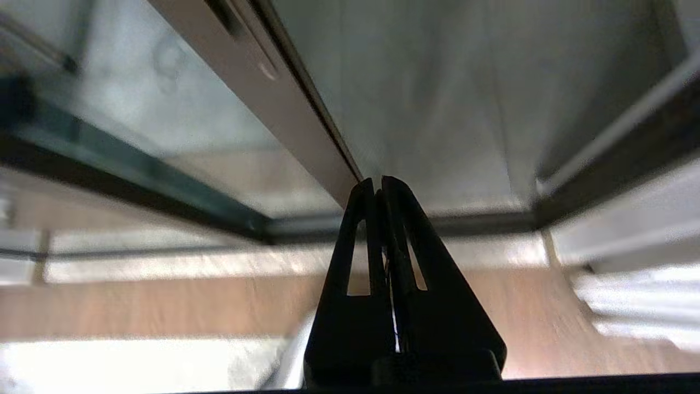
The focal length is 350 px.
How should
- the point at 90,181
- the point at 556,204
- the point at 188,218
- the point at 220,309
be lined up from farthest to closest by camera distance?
the point at 220,309
the point at 556,204
the point at 188,218
the point at 90,181

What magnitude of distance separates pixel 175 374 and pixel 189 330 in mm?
157

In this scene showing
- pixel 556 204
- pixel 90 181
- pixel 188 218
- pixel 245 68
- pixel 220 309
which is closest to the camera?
pixel 245 68

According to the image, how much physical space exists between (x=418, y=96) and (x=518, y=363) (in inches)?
34.90

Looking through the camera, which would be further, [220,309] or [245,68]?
[220,309]

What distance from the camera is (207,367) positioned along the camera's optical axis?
1.307m

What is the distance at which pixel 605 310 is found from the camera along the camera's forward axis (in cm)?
103.2

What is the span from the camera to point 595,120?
1.229 metres

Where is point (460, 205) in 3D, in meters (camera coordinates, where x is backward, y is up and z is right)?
(-1.262, -0.030, 0.396)

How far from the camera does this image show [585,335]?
1080 millimetres

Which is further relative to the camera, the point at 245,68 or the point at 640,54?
the point at 640,54

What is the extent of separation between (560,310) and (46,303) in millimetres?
1992

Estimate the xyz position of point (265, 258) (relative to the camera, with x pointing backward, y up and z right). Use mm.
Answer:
(-1416, -246, -336)

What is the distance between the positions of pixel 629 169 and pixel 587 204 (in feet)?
0.750

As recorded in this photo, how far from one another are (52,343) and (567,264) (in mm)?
1983

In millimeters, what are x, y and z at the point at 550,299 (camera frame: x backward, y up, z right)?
(-1126, -329, 646)

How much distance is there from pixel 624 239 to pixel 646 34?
2.689 feet

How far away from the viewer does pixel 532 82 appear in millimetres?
861

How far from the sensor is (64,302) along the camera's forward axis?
1.479 metres

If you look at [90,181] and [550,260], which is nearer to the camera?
[90,181]

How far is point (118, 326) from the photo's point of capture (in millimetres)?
1410

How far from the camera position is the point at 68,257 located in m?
1.518

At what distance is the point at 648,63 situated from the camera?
1.201 m
